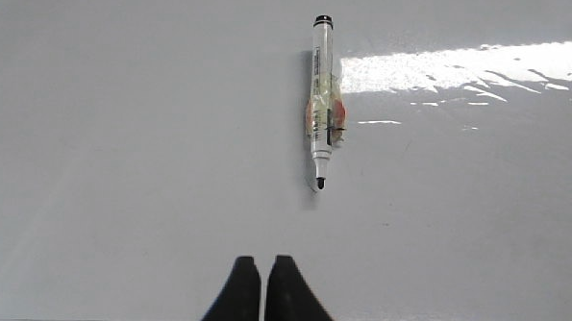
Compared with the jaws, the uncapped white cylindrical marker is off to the right.
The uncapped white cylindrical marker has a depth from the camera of 0.343 meters.
